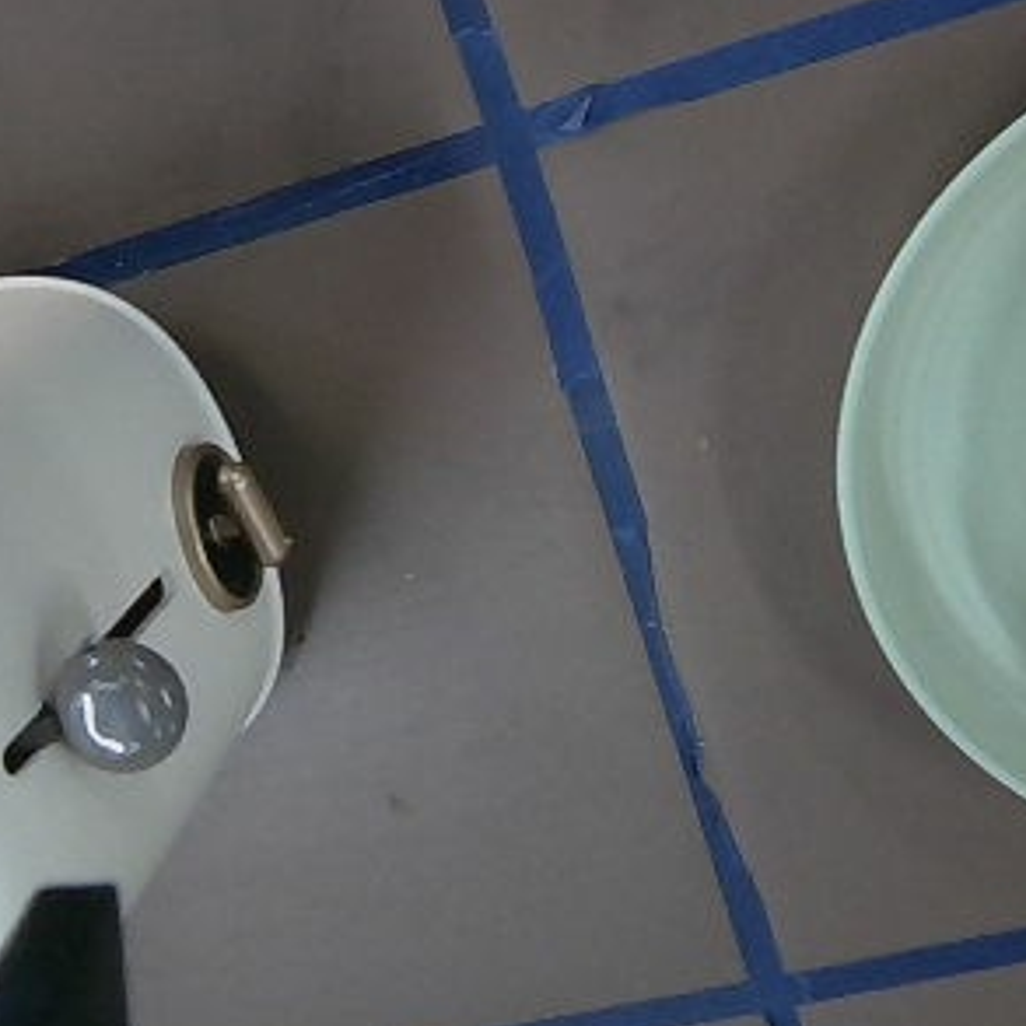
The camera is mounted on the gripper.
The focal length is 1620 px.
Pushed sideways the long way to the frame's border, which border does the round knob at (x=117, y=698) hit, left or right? Right.
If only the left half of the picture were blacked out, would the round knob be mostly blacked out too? Yes.
